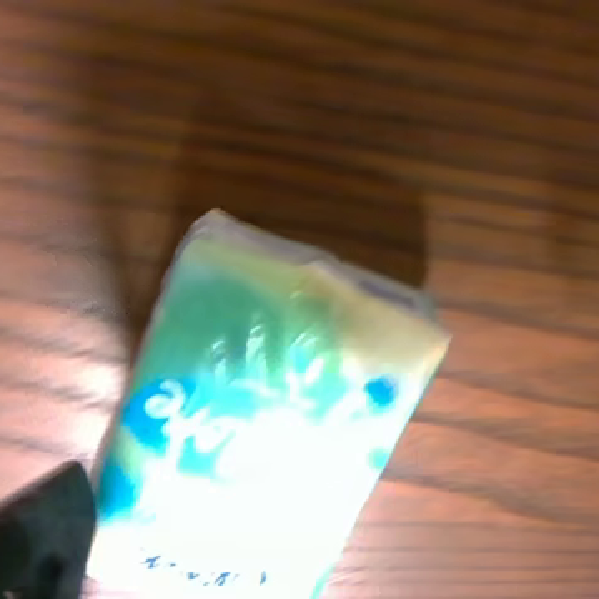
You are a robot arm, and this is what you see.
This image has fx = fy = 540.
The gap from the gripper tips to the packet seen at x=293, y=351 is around 0.027 m.
